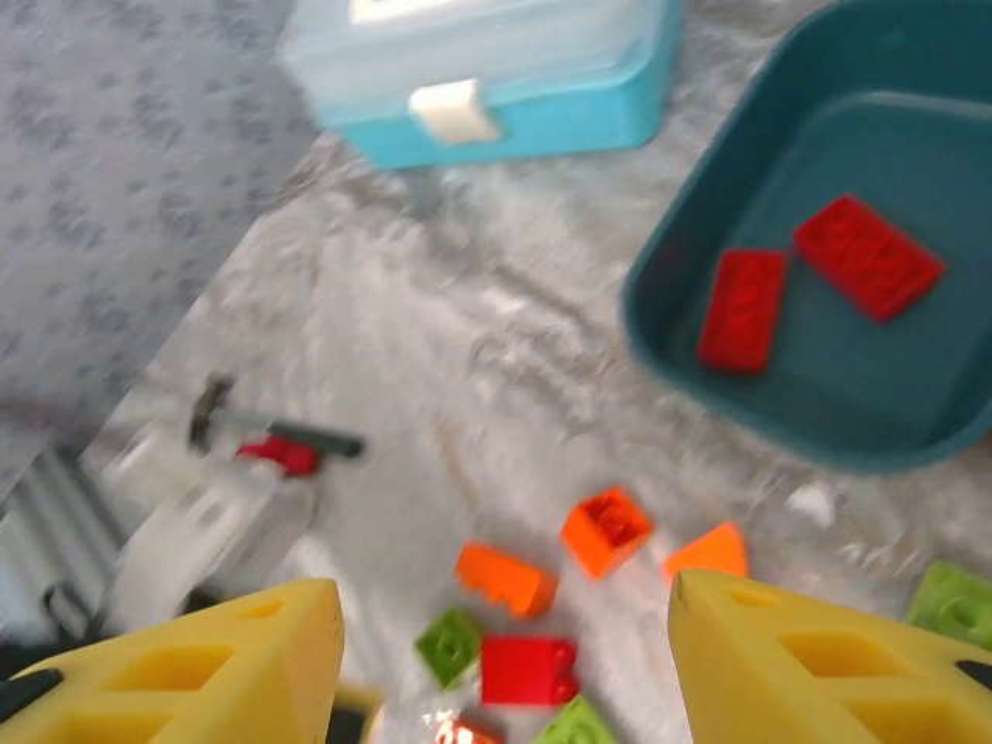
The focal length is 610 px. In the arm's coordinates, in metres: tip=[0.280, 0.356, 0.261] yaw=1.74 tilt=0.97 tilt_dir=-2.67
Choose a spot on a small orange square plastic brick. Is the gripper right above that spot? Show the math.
Small orange square plastic brick: at (605, 530)
Spot straight below the gripper: (707, 648)
Offset right in the image ~ -0.040 m
Offset up in the image ~ 0.057 m
Image right, in the arm's axes = (cos(yaw), sin(yaw)) = (cos(1.74), sin(1.74)) = (-0.168, 0.986)
Image up, in the arm's axes = (-sin(yaw), cos(yaw)) = (-0.986, -0.168)
Move = offset right * image right + offset up * image up = -0.040 * (-0.168, 0.986) + 0.057 * (-0.986, -0.168) = (-0.049, -0.049) m
New position = tip + move = (0.280, 0.356) + (-0.049, -0.049) = (0.231, 0.307) m
Length of the move = sqrt((-0.049)**2 + (-0.049)**2) = 0.069 m
Lined up (within 0.02 m)? 0.069 >= 0.02, so no
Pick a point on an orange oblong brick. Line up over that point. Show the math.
Orange oblong brick: at (487, 569)
Spot straight below the gripper: (707, 648)
Offset right in the image ~ -0.102 m
Offset up in the image ~ 0.041 m
Image right, in the arm's axes = (cos(yaw), sin(yaw)) = (cos(1.74), sin(1.74)) = (-0.168, 0.986)
Image up, in the arm's axes = (-sin(yaw), cos(yaw)) = (-0.986, -0.168)
Move = offset right * image right + offset up * image up = -0.102 * (-0.168, 0.986) + 0.041 * (-0.986, -0.168) = (-0.023, -0.107) m
New position = tip + move = (0.280, 0.356) + (-0.023, -0.107) = (0.257, 0.249) m
Length of the move = sqrt((-0.023)**2 + (-0.107)**2) = 0.109 m
Already lined up (within 0.02 m)? 0.109 >= 0.02, so no
